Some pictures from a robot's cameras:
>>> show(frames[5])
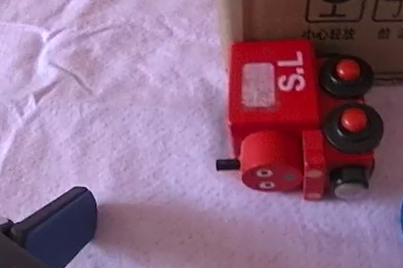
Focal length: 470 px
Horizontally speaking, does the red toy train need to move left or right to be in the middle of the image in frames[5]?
Left.
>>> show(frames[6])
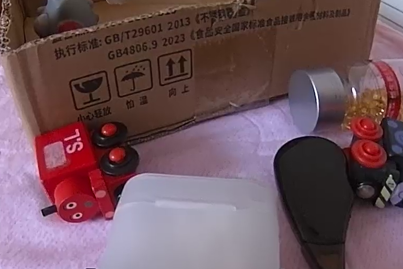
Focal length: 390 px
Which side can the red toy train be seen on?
Left.
